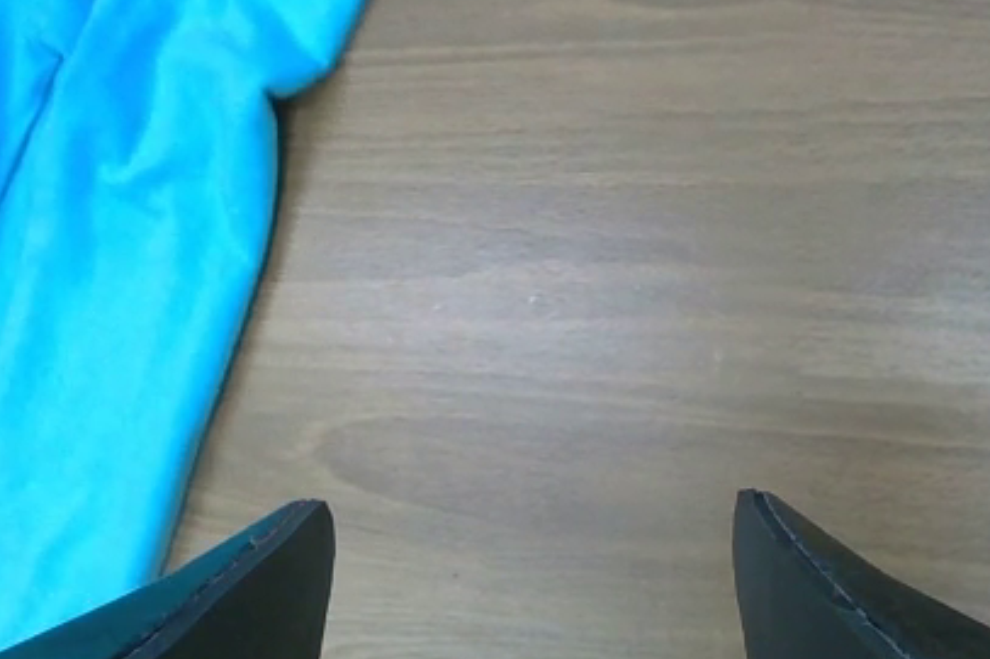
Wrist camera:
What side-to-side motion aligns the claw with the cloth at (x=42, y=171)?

Left by 181 millimeters.

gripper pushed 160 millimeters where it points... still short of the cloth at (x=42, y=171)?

Yes.

